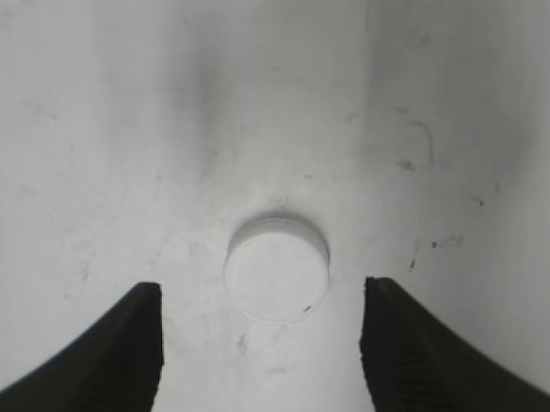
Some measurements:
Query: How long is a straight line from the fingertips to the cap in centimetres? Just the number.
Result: 5.1
